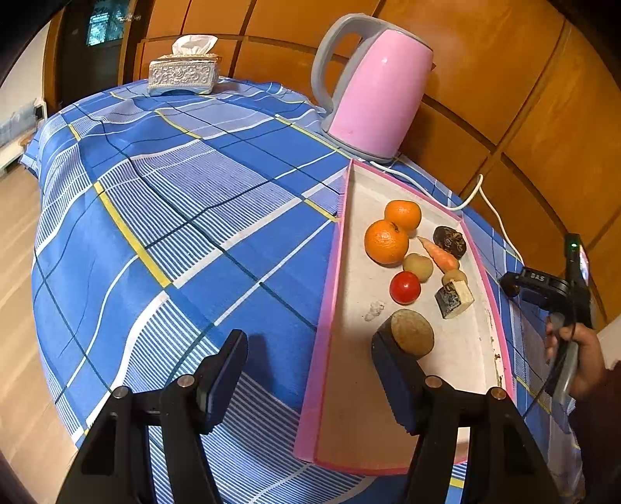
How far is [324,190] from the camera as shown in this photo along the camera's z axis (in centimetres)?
26.0

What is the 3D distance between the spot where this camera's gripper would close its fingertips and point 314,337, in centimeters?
2.1

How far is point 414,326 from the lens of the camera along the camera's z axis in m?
0.144

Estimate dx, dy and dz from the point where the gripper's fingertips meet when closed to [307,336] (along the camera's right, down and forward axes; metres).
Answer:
(0.000, 0.007, 0.018)

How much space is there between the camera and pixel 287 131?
1.111ft

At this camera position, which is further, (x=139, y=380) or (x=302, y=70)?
(x=302, y=70)

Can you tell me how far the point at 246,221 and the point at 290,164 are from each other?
0.419 ft

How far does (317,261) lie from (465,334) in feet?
0.544

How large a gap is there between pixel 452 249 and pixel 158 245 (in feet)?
0.982

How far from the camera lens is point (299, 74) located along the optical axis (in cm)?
48.4

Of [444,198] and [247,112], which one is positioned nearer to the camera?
[247,112]

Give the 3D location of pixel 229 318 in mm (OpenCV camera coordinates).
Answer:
(-47, 30, 138)

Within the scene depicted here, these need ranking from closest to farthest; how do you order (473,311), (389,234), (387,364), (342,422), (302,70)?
(387,364) < (342,422) < (389,234) < (473,311) < (302,70)

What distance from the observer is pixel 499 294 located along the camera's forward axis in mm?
288

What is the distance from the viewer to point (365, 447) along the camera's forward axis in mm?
111

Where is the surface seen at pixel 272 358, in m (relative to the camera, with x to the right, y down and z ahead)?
(-0.021, 0.052, 0.132)

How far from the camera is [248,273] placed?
0.529 feet

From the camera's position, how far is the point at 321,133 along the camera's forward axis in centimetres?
36.8

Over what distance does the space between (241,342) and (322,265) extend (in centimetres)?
10.0

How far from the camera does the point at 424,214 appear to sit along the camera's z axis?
0.976ft

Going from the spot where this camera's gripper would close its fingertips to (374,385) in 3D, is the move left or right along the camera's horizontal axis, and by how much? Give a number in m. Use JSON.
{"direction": "right", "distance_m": 0.044}

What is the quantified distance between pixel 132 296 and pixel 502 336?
31.6 centimetres

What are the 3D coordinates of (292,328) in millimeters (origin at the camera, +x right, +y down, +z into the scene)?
(-10, 37, 147)

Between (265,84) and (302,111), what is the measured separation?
0.775ft

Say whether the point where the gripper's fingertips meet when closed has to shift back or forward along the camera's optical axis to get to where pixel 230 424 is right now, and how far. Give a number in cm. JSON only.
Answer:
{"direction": "back", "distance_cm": 2.3}

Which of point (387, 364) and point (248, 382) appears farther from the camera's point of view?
point (248, 382)

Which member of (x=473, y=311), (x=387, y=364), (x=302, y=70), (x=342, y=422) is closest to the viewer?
(x=387, y=364)
